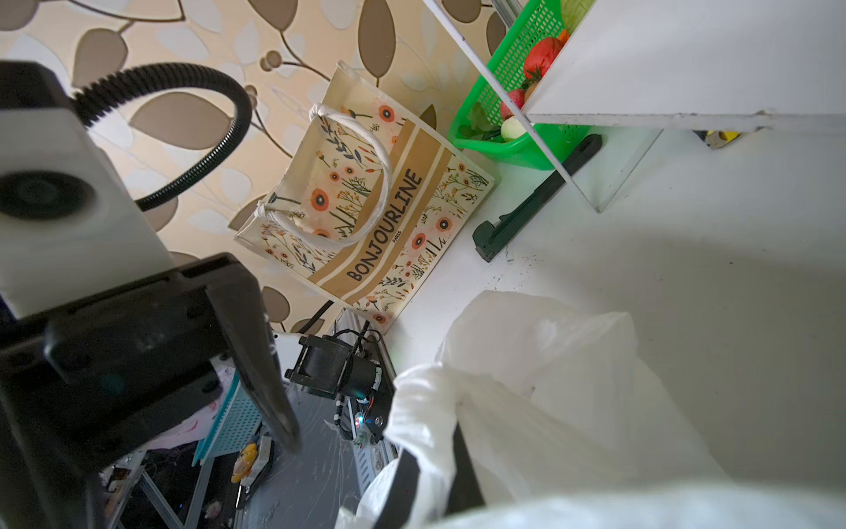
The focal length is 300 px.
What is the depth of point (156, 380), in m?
0.142
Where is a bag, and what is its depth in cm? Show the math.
Pixel: (359, 232)
Opposite edges: (315, 287), (419, 118)
Span in the image = √((419 - 315)² + (287 - 118)²) = 198 px
Real span ≈ 32.9 cm
Depth = focal length · real span / span in the image = 300 · 32.9 / 198 = 49.8 cm
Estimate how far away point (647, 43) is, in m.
0.201
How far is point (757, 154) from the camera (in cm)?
26.6
